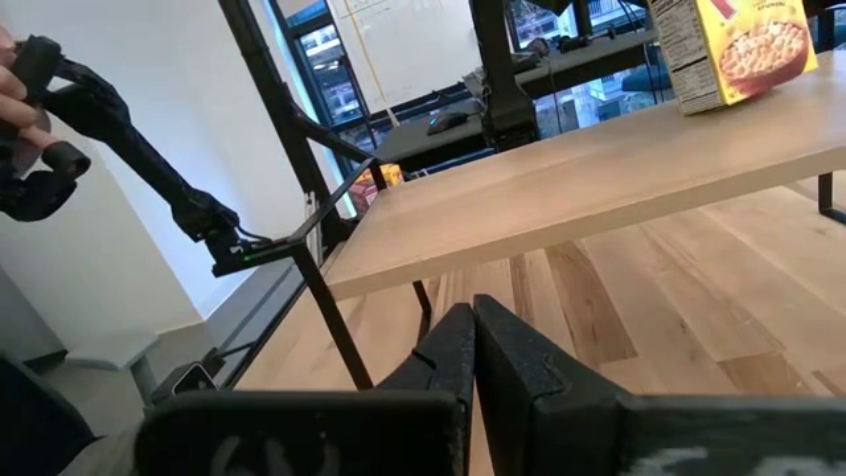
Up or down from the gripper's aim in the wrist cam: how far to the box @ (735, 41), in inches? Up: 3.0 inches
How far should I advance the hand so its fingertips are level with the box @ (735, 41), in inches? 7.5 inches
In this picture, the box @ (735, 41) is left of the gripper or right? Right
